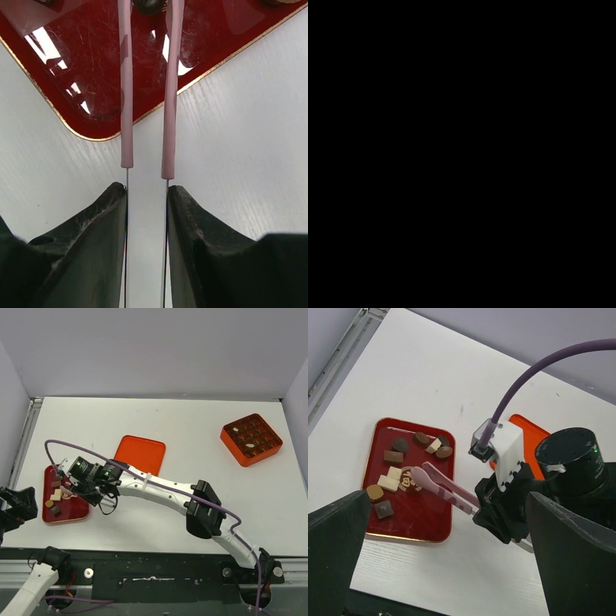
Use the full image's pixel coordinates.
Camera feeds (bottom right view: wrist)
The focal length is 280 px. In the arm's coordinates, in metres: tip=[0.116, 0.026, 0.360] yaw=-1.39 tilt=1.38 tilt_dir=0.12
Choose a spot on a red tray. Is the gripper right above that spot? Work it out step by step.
Red tray: pixel (419, 523)
Where the gripper would land: (388, 572)
Error right in the picture ~ 0.045 m
Error up in the picture ~ 0.086 m
Picture right, in the arm's axes = (cos(yaw), sin(yaw)) = (cos(-1.39), sin(-1.39)) = (0.180, -0.984)
Picture up, in the arm's axes = (-sin(yaw), cos(yaw)) = (0.984, 0.180)
Move = error right * picture right + error up * picture up = 0.045 * (0.180, -0.984) + 0.086 * (0.984, 0.180) = (0.093, -0.029) m
Target = tip + move = (0.116, 0.026) + (0.093, -0.029) = (0.209, -0.003) m
Length of the move = sqrt(0.093**2 + (-0.029)**2) = 0.097 m
Lined up (within 0.02 m)? 0.097 >= 0.02, so no
